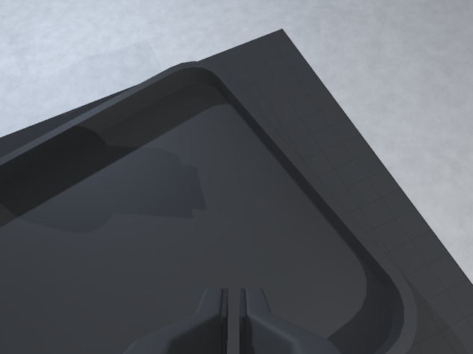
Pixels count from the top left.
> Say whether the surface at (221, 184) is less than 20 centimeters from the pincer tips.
Yep
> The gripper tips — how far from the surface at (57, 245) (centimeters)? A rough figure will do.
20 centimeters
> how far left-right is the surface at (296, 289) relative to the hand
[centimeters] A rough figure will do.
4 centimeters right
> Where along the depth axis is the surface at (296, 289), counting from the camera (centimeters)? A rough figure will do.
24 centimeters
